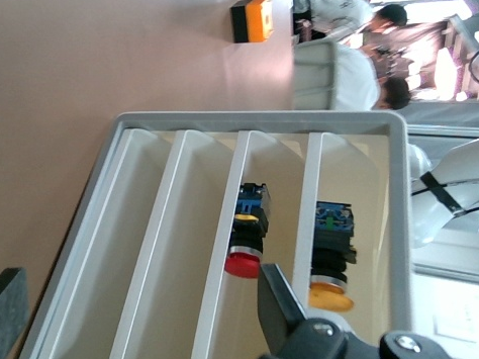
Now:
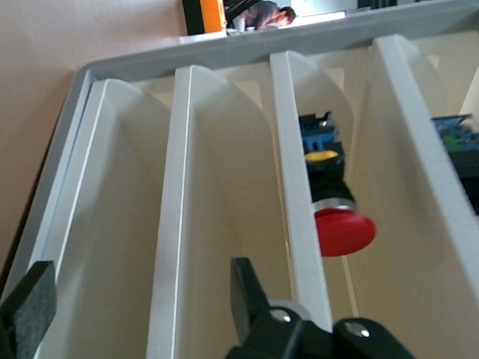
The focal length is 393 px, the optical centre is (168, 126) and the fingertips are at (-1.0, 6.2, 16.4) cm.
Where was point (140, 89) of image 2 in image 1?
[157, 135]
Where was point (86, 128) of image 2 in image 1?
[115, 164]
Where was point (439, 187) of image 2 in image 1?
[298, 254]
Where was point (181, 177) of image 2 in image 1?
[160, 215]
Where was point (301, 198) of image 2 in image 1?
[223, 244]
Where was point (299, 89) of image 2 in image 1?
[257, 156]
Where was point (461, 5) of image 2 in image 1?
[372, 120]
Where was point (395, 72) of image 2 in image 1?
[309, 164]
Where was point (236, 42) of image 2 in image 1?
[218, 119]
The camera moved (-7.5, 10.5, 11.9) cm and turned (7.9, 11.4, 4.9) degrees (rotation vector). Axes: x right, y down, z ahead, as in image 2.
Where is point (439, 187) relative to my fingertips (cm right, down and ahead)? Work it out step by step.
Same point in image 1: (298, 254)
Lens distortion: small
Without the rotation = (298, 254) rotated by (-7.9, -11.4, -4.9) degrees = (233, 301)
Disparity in x = 233 − 439 = -206 px
Pixels from centre = 233 − 168 = 65 px
Depth = (focal length × move right − pixels from centre × move ahead) / disparity = (393 × (-7.5) − 65 × 11.9) / (-206) = (-2947.5 − 773.5) / (-206) = -3721 / (-206) = 18.1 cm
Right of the camera = (x − centre x) × depth / focal length = (439 − 168) × 18.1 / 393 = 12.5 cm
Down from the camera = (y − centre y) × depth / focal length = (187 − 126) × 18.1 / 393 = 2.8 cm
From the fingertips = (right, down, depth) − fingertips = (12.5, 2.8, 18.1) − (-1.0, 6.2, 16.4) = (13.5, -3.4, 1.7) cm
Would the fingertips close on that exact spot? no
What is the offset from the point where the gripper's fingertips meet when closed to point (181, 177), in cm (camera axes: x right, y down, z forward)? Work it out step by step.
Same point in image 1: (160, 215)
Lens distortion: small
Without the rotation = (160, 215) rotated by (-7.9, -11.4, -4.9) degrees = (89, 281)
Disparity in y = 281 − 177 = 104 px
Pixels from centre = 281 − 126 = 155 px
Depth = (focal length × move down − pixels from centre × move ahead) / disparity = (393 × 10.5 − 155 × 11.9) / 104 = (4126.5 − 1844.5) / 104 = 2282 / 104 = 21.9 cm
Right of the camera = (x − centre x) × depth / focal length = (181 − 168) × 21.9 / 393 = 0.7 cm
Down from the camera = (y − centre y) × depth / focal length = (177 − 126) × 21.9 / 393 = 2.8 cm
From the fingertips = (right, down, depth) − fingertips = (0.7, 2.8, 21.9) − (-1.0, 6.2, 16.4) = (1.7, -3.4, 5.5) cm
Would the fingertips close on that exact spot? no
